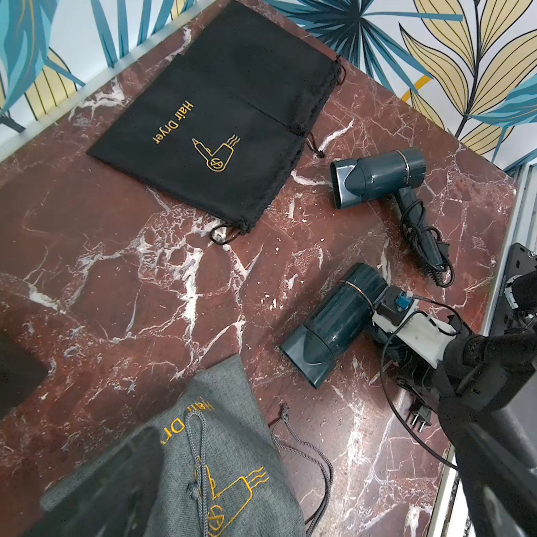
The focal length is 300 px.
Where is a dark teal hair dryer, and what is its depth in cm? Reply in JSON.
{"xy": [334, 326], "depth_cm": 37.4}
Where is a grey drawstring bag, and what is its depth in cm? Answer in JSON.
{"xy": [216, 464], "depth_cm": 28.8}
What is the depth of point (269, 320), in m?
0.415
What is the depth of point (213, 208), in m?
0.424
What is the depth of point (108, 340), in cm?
35.9
